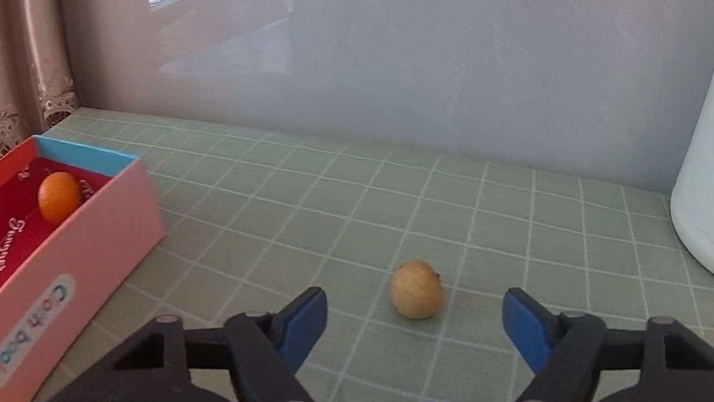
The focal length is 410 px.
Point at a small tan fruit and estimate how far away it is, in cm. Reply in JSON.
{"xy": [418, 292], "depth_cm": 18.7}
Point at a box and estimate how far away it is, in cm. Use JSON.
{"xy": [119, 206], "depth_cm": 18.7}
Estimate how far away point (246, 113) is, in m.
0.405
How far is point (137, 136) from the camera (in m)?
0.340
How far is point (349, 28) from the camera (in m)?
0.326
